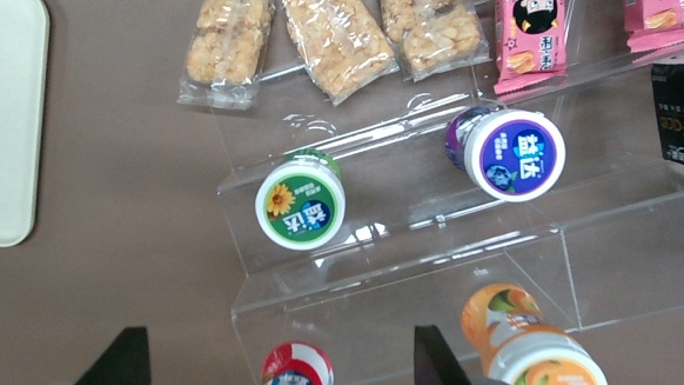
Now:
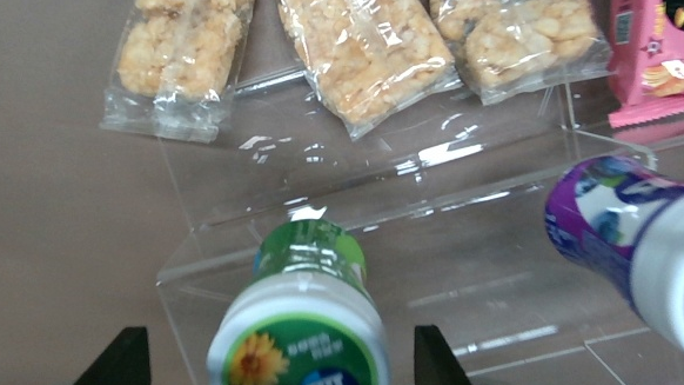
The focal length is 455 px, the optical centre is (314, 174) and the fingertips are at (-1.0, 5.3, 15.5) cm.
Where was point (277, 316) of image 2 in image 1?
[289, 175]
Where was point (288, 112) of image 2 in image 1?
[294, 91]
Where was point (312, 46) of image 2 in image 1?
[308, 48]
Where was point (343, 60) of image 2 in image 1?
[328, 57]
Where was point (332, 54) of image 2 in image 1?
[320, 53]
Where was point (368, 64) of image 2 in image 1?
[343, 58]
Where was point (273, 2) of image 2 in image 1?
[283, 21]
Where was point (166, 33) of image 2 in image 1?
[216, 42]
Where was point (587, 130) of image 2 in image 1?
[484, 96]
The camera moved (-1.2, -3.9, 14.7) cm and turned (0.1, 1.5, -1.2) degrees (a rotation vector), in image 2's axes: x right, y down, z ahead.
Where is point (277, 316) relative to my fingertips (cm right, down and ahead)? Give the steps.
Match in image 1: (289, 175)
Lens distortion: small
Without the rotation = (289, 175) rotated by (-0.1, -1.5, 1.2) degrees = (277, 175)
Disparity in y = 175 − 316 = -141 px
Pixels from centre = 175 − 174 = 1 px
Depth = (focal length × move down − pixels from centre × move ahead) / disparity = (455 × (-3.9) − 1 × 14.7) / (-141) = (-1774.5 − 14.7) / (-141) = -1789.2 / (-141) = 12.7 cm
Right of the camera = (x − centre x) × depth / focal length = (277 − 314) × 12.7 / 455 = -1.0 cm
Down from the camera = (y − centre y) × depth / focal length = (316 − 174) × 12.7 / 455 = 4.0 cm
From the fingertips = (right, down, depth) − fingertips = (-1.0, 4.0, 12.7) − (-1.0, 5.3, 15.5) = (0.0, -1.3, -2.8) cm
If I closed now, would that point be between the fingertips? maybe
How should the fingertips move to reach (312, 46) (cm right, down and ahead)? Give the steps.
Match in image 1: (308, 48)
Lens distortion: small
Without the rotation = (308, 48) rotated by (-0.1, -1.5, 1.2) degrees = (299, 49)
Disparity in x = 299 − 312 = -13 px
Pixels from centre = 299 − 314 = -15 px
Depth = (focal length × move right − pixels from centre × move ahead) / disparity = (455 × (-1.2) − (-15) × 14.7) / (-13) = (-546 − (-220.5)) / (-13) = -325.5 / (-13) = 25.0 cm
Right of the camera = (x − centre x) × depth / focal length = (312 − 314) × 25.0 / 455 = -0.1 cm
Down from the camera = (y − centre y) × depth / focal length = (46 − 174) × 25.0 / 455 = -7.0 cm
From the fingertips = (right, down, depth) − fingertips = (-0.1, -7.0, 25.0) − (-1.0, 5.3, 15.5) = (0.9, -12.3, 9.5) cm
If I closed now, would that point be between the fingertips? no
